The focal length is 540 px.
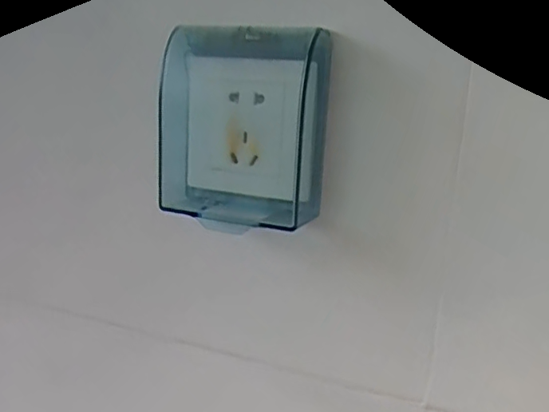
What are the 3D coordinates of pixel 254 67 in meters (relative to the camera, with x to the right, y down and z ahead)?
(-0.013, -0.086, 0.333)

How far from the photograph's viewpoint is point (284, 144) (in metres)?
0.337

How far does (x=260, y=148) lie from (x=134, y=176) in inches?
7.74

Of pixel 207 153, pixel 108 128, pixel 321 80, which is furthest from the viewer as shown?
pixel 108 128

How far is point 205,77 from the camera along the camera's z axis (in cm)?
34.9

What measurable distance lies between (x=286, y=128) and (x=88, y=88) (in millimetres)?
133

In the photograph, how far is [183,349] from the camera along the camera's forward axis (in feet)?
1.444

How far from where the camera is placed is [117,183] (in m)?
0.470

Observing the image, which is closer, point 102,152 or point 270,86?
point 270,86

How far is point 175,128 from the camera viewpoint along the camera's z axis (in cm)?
35.1

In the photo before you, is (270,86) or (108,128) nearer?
(270,86)

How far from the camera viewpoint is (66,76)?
306mm

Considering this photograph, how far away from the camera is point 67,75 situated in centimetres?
30.7

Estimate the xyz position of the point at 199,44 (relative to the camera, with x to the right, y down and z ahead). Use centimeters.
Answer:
(-4.8, -10.4, 34.6)

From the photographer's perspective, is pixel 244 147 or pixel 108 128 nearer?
pixel 244 147

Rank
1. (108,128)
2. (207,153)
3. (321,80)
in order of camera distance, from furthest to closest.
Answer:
(108,128)
(207,153)
(321,80)

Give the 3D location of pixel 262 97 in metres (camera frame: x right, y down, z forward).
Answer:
(-0.008, -0.067, 0.335)

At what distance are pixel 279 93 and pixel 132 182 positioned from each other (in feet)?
0.720

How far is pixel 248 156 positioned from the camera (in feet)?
1.132

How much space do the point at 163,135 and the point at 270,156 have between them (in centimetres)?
6.9

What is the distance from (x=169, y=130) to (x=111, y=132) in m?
0.098

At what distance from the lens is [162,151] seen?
0.338 meters

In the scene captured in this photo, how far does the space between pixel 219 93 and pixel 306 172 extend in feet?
0.252
